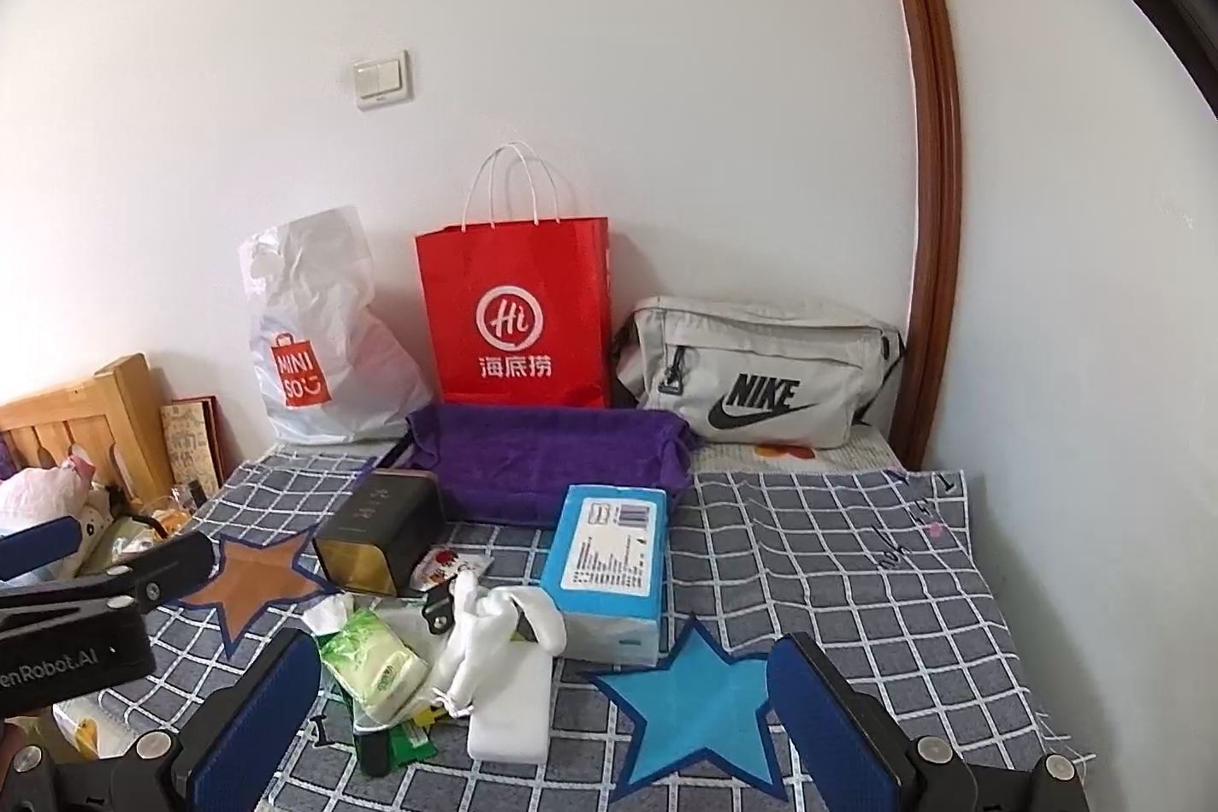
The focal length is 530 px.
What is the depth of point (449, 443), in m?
0.684
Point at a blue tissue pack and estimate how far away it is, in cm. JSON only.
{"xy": [607, 558], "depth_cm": 39.6}
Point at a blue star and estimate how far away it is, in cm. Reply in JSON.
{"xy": [702, 705], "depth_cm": 33.3}
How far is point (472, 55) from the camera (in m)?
0.559
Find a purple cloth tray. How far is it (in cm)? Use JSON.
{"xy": [507, 465], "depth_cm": 62.9}
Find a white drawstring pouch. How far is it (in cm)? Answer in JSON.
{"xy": [336, 380], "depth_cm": 63.2}
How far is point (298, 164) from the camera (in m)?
0.667
